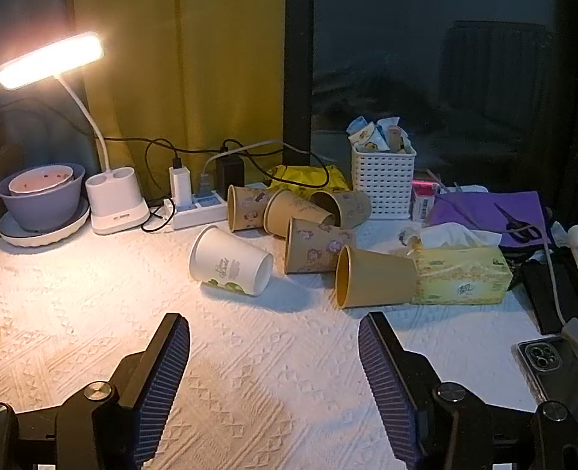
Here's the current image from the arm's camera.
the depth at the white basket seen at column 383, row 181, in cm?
57.2
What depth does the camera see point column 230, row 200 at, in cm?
57.7
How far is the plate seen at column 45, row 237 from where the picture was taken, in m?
0.490
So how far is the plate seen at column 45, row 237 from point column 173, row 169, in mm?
239
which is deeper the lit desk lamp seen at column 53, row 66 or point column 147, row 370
lit desk lamp seen at column 53, row 66
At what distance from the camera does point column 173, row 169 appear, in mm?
578
